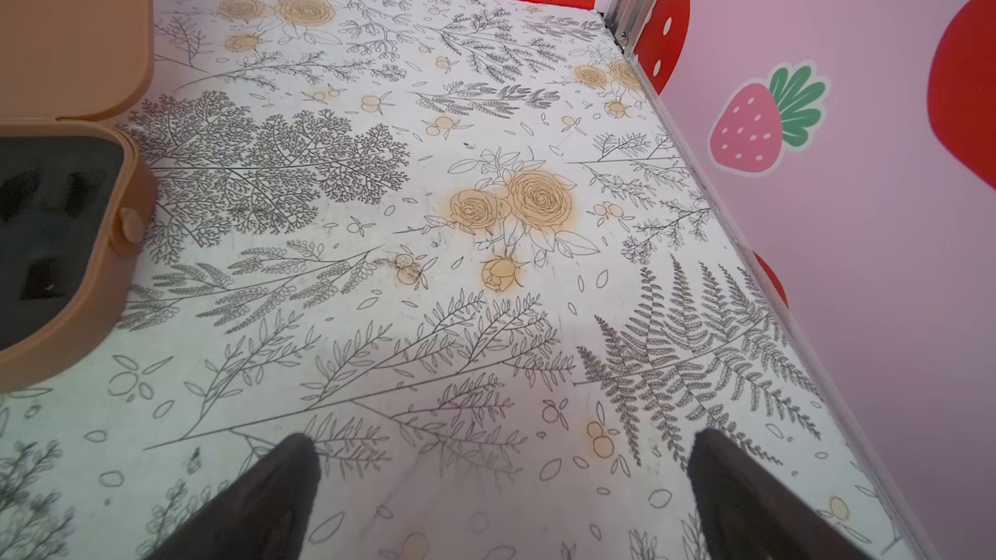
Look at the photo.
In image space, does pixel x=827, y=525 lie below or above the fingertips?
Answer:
below
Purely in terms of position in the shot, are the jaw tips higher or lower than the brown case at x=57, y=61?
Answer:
lower
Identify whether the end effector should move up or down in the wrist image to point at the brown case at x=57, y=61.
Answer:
up
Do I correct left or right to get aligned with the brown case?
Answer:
left
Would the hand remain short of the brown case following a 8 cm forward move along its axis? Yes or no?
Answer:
yes
